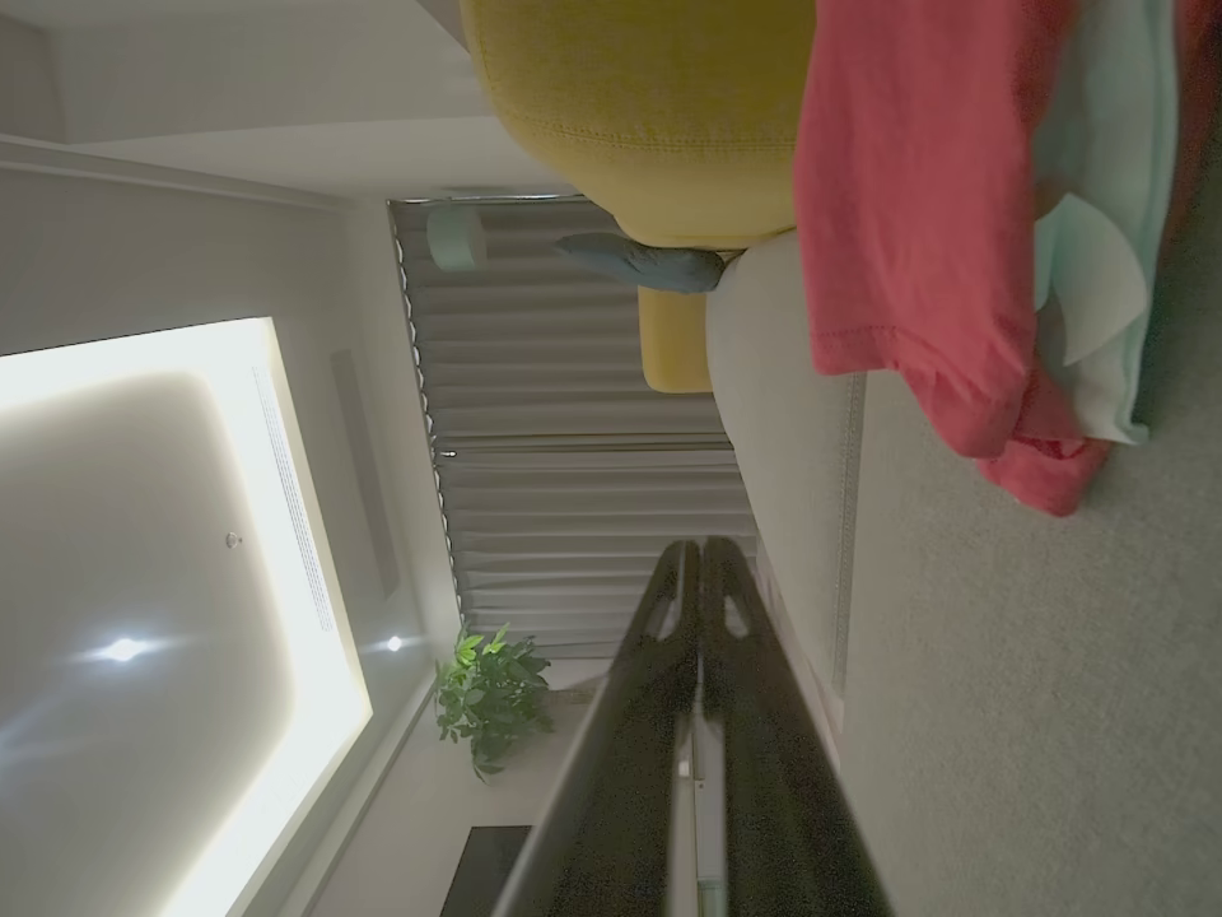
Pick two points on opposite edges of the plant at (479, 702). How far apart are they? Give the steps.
Physical size: about 66.6 cm
Endpoints: (442, 732), (538, 657)
Size in pixels = sqrt((538 - 442)^2 + (732 - 657)^2) = 122 px
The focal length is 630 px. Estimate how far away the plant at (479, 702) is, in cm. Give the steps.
Depth = focal length * physical size / size in pixels = 630 * 66.6 / 122 = 343.9 cm
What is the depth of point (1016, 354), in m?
0.151
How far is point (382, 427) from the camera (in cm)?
380.1
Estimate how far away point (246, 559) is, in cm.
256.4
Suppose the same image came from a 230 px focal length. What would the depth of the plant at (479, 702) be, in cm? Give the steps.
Depth = focal length * physical size / size in pixels = 230 * 66.6 / 122 = 125.6 cm
